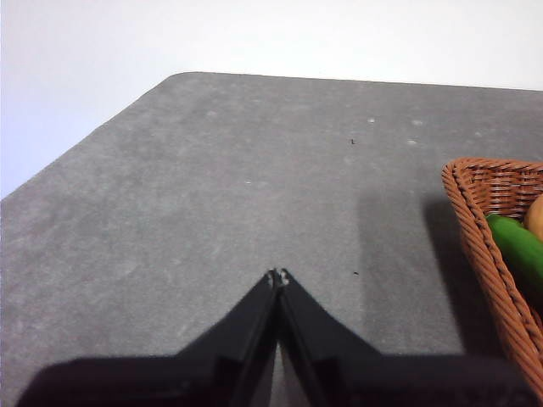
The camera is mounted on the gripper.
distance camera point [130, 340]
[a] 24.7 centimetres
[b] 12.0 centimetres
[a] 24.7 centimetres
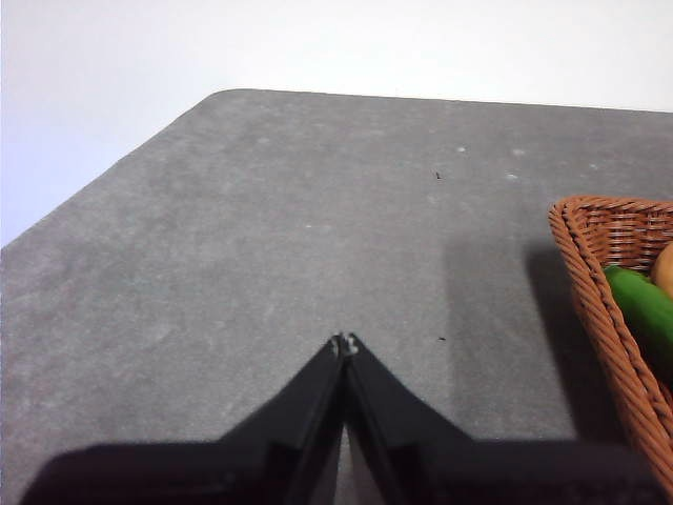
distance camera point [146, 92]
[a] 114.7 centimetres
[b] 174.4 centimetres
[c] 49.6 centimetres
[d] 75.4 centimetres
[d] 75.4 centimetres
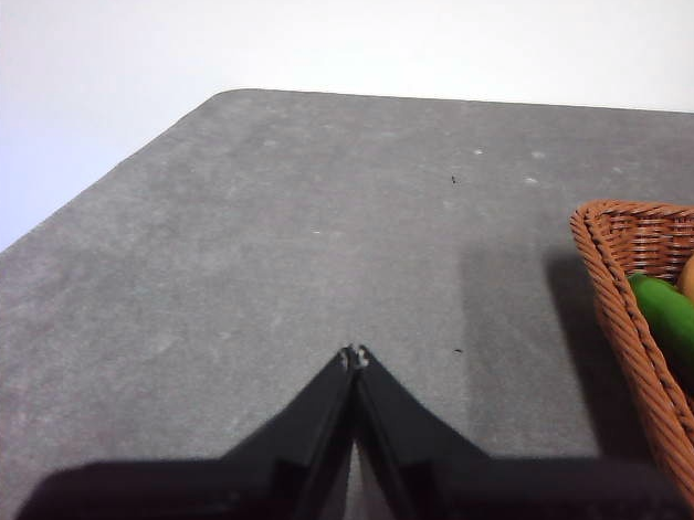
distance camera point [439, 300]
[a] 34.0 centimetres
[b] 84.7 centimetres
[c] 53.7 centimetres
[a] 34.0 centimetres
